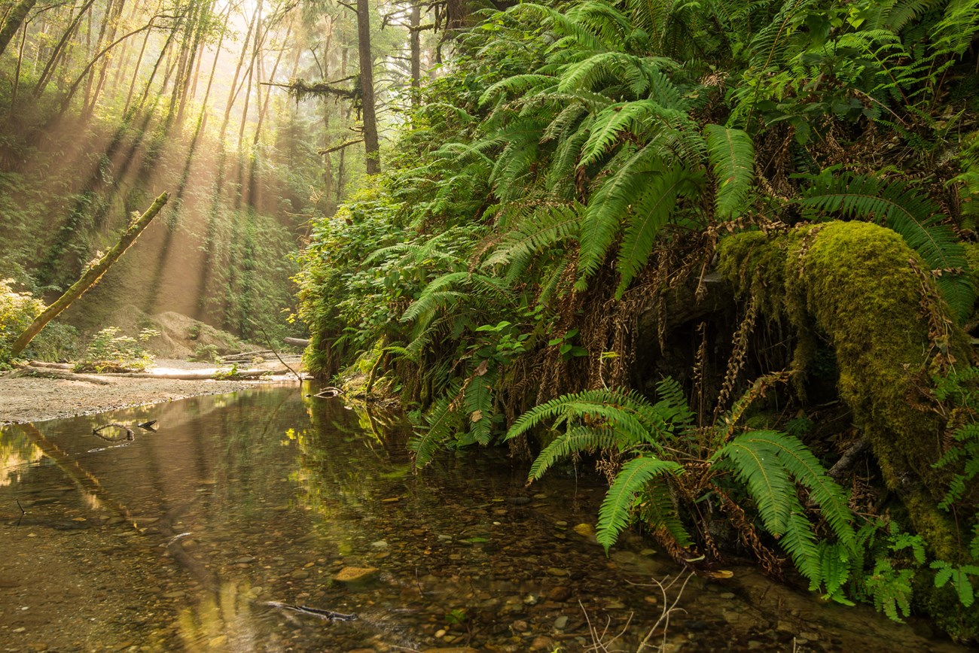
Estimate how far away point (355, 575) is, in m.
2.209
